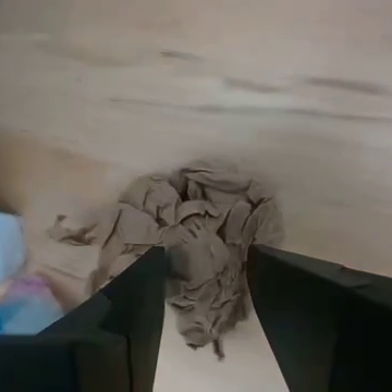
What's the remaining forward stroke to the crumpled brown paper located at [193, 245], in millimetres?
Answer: 6 mm
